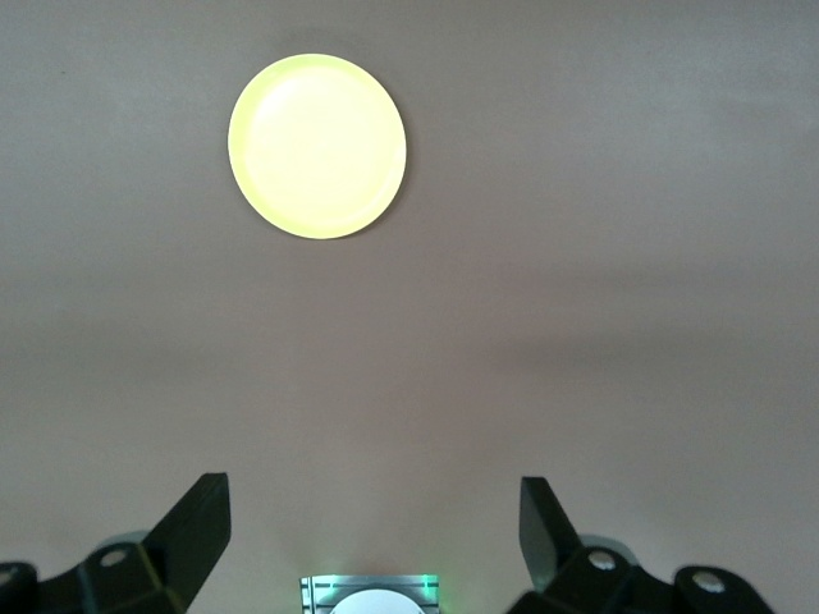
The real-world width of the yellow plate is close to 7.2 inches.
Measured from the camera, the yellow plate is 20.7 inches away.
